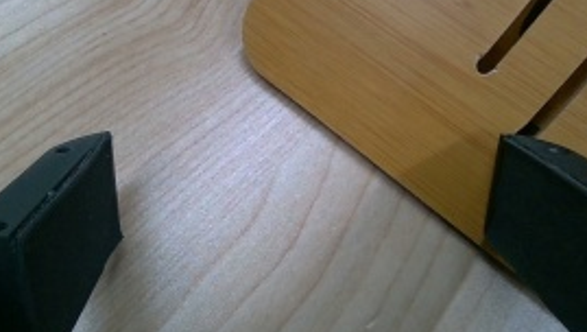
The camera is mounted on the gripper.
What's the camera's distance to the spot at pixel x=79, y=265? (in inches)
2.9in
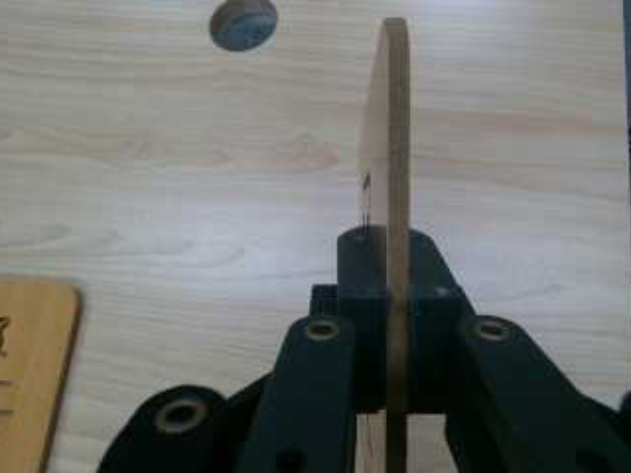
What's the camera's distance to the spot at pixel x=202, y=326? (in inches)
9.7in
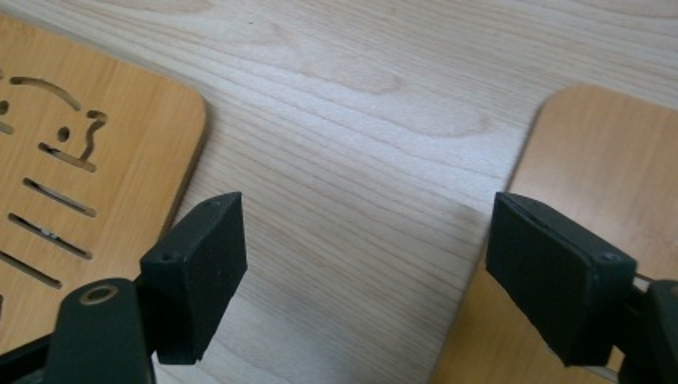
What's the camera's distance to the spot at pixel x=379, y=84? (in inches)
4.9in
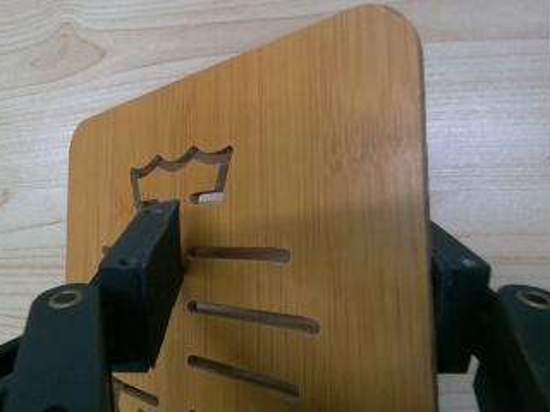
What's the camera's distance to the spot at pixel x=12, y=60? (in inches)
6.5in
